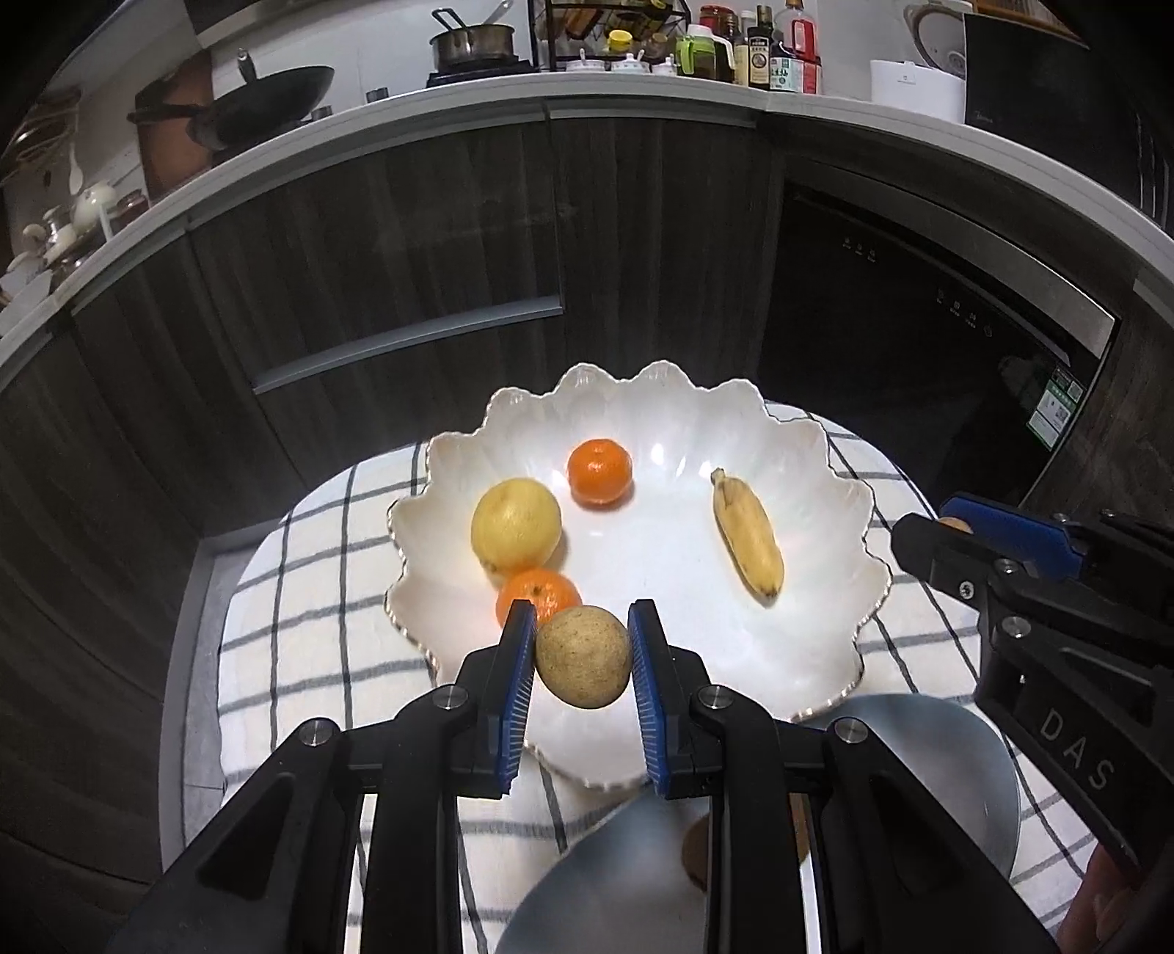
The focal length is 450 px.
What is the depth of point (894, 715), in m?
0.191
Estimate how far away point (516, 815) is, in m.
0.194
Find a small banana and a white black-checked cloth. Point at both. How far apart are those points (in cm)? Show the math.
Small banana: at (743, 521), depth ~ 27.5 cm
White black-checked cloth: at (312, 643), depth ~ 26.2 cm
Gap across the image ~ 30.3 cm
Depth gap = 27.5 - 26.2 = 1.3 cm
Total distance = sqrt(gap across the image**2 + depth gap**2) = sqrt(30.3**2 + 1.3**2) = 30.3 cm
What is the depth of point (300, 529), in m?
0.334
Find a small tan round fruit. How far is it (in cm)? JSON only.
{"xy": [580, 650], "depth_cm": 10.3}
